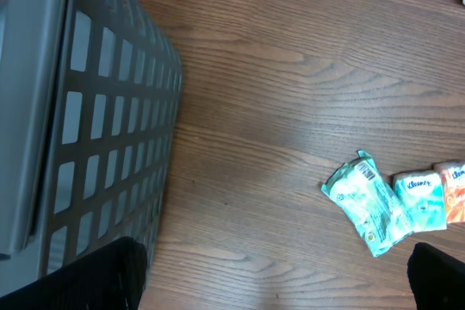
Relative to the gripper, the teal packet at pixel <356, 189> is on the right.
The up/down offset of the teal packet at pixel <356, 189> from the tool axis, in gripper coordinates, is 0.123 meters down.
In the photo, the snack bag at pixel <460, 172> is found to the right of the gripper.
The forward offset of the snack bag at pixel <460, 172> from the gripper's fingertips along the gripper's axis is 0.235 meters.
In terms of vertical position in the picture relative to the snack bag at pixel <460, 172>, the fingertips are further down.
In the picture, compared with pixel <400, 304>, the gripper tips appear higher.
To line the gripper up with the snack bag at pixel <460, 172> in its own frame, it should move 0.234 meters right and 0.101 meters down.
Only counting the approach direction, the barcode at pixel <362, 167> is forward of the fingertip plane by 0.243 meters.
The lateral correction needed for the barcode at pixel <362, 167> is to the right.
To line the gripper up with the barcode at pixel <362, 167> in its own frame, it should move 0.112 meters right and 0.098 meters down.
